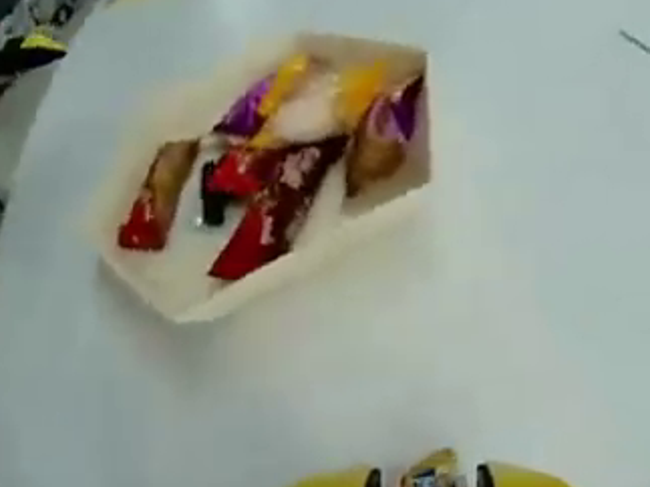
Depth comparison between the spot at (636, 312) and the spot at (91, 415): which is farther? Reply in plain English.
The spot at (91, 415) is the farther one.
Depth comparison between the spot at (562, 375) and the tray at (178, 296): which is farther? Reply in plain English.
The tray at (178, 296) is the farther one.
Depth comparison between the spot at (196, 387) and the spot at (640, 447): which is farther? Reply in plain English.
The spot at (196, 387) is the farther one.
